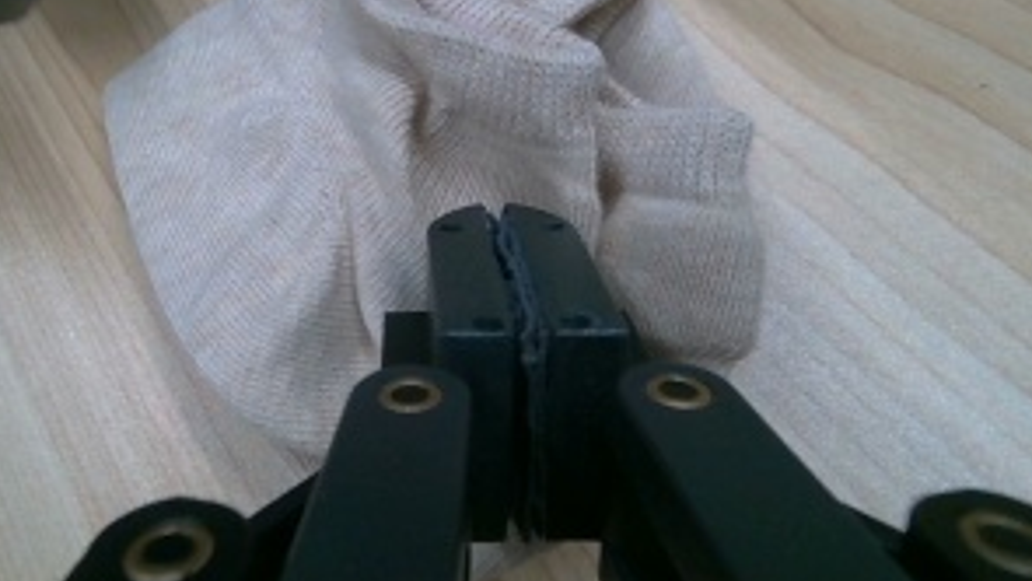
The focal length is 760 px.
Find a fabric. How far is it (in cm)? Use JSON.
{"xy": [442, 68], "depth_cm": 9.4}
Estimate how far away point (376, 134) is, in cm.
10.0
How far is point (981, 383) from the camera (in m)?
0.108
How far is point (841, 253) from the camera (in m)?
0.118
